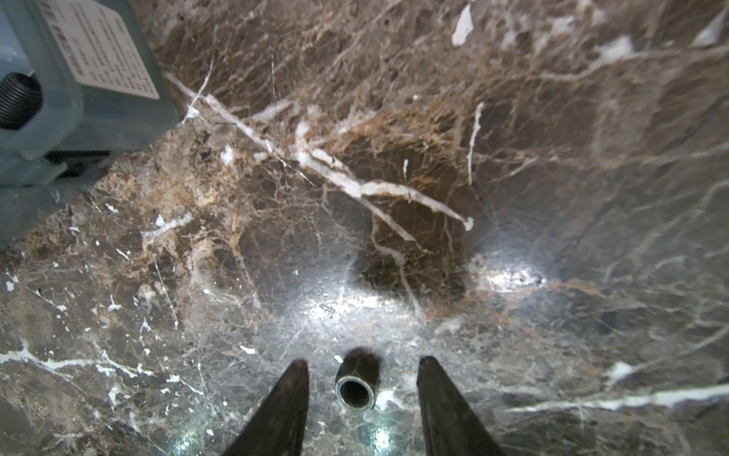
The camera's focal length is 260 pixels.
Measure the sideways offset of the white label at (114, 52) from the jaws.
9.8 cm to the left

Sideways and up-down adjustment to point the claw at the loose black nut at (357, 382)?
0.3 cm to the left, 3.0 cm down

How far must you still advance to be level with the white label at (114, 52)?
5.4 cm

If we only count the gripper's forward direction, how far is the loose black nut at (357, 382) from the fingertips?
1.6 cm

